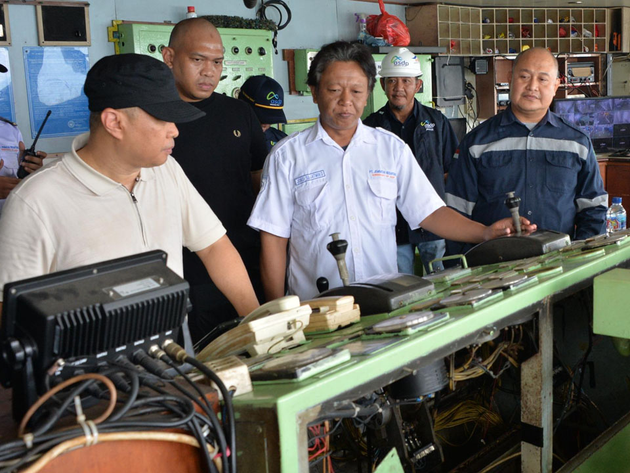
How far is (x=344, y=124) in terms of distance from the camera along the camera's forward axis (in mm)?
2506

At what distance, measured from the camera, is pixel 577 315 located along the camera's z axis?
2473mm

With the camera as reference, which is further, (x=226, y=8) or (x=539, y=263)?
(x=226, y=8)

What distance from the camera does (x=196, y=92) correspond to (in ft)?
8.80

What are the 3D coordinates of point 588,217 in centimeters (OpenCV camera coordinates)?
(114, -8, 307)

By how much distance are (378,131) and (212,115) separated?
61 centimetres

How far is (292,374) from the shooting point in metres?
1.21

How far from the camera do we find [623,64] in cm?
875

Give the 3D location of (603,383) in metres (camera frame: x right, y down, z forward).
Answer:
(1.02, 0.52, 2.60)

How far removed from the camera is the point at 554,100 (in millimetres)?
7736

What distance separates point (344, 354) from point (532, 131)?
218 cm

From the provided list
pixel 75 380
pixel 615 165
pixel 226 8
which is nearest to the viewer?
pixel 75 380

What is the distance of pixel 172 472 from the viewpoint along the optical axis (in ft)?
3.66

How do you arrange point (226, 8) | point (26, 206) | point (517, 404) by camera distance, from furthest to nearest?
point (226, 8)
point (517, 404)
point (26, 206)

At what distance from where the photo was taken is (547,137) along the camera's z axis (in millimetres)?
3137

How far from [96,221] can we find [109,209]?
47mm

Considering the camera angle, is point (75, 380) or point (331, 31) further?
point (331, 31)

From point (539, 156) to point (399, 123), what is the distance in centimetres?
112

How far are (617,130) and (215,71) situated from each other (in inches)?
256

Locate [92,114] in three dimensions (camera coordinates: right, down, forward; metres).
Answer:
(-0.51, -0.28, 1.72)

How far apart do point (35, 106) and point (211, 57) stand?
8.20ft

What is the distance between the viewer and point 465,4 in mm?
7689

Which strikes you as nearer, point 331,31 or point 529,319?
point 529,319
